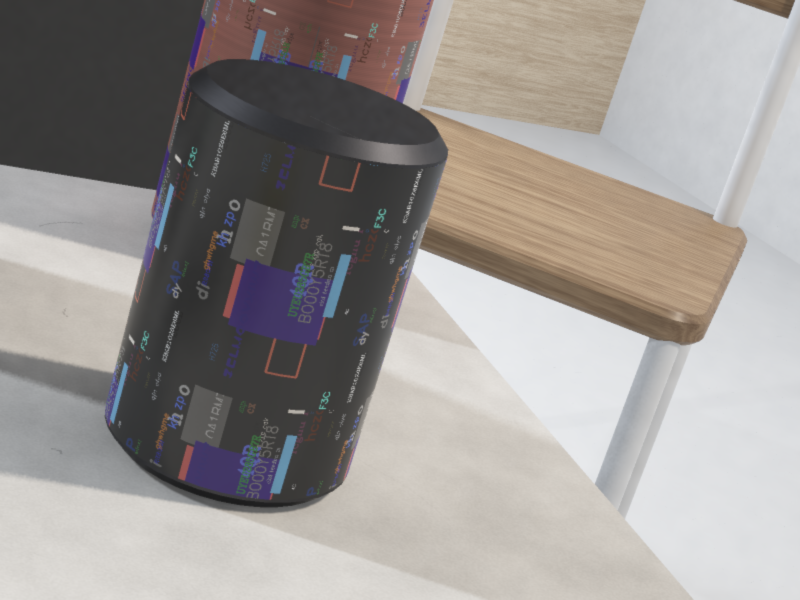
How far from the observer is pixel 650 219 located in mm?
1686

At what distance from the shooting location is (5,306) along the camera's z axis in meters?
0.530

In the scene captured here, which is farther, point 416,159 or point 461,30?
point 461,30

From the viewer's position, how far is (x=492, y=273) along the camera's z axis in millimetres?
1444

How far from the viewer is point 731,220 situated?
1756 mm

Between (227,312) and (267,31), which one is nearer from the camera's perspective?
(227,312)

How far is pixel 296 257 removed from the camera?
0.421 m

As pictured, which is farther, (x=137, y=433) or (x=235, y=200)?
(x=137, y=433)

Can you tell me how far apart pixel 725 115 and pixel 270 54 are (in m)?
3.414

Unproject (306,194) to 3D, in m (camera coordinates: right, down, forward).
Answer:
(-0.024, -0.027, 0.415)

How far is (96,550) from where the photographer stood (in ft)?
1.337

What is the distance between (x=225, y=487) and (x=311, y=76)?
4.74 inches

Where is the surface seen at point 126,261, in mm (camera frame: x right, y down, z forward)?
(-101, -14, 599)

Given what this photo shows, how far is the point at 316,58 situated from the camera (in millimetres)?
582

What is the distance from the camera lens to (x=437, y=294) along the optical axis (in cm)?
271.2

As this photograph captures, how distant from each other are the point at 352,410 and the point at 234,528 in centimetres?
4.7

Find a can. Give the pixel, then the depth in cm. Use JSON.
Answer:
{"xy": [271, 281], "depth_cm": 42.3}

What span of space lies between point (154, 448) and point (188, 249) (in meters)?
0.058
